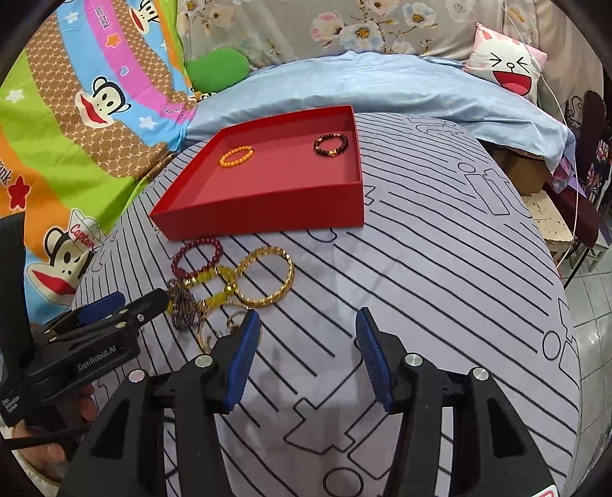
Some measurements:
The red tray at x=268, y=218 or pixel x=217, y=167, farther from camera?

pixel x=217, y=167

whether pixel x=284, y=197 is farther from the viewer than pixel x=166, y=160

no

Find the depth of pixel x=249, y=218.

0.224 m

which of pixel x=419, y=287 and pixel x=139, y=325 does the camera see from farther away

pixel x=419, y=287

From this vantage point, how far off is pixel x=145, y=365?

0.172 m

